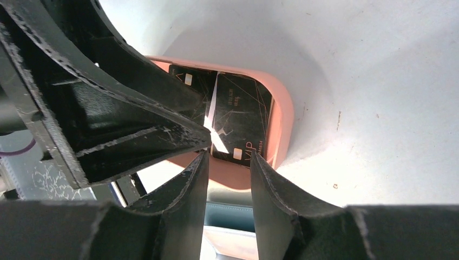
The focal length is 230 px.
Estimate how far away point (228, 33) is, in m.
0.220
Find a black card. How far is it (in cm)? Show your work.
Location: (244, 97)
Edges: (213, 117), (268, 122)
Apparent size = √((268 - 213)² + (122 - 117)²) = 55 px
Real size ≈ 5.5 cm
Depth = focal length · real size / apparent size = 230 · 5.5 / 55 = 23.0 cm
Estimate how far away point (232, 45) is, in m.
0.220
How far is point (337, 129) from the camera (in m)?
0.190
